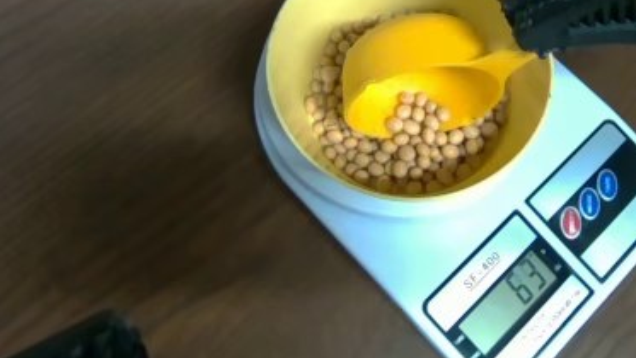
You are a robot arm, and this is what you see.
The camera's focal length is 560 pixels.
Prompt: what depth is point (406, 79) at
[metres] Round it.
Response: Approximately 0.21 m

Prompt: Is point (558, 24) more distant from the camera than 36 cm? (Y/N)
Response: N

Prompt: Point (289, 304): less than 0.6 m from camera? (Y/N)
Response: Y

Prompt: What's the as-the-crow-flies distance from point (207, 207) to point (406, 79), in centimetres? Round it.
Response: Approximately 14 cm

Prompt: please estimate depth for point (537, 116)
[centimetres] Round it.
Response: Approximately 22 cm

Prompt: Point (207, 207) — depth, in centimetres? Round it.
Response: Approximately 31 cm

